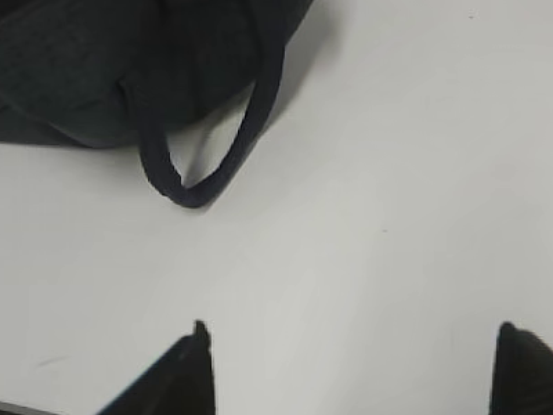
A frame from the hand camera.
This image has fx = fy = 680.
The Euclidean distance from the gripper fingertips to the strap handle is 315 millimeters.
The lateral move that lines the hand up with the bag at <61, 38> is 131 millimeters left.
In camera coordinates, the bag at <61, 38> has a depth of 316 millimeters.
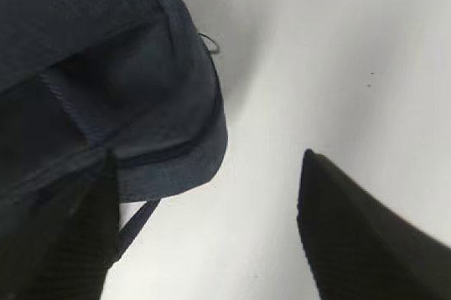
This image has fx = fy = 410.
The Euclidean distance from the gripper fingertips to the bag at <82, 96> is 111 millimeters.
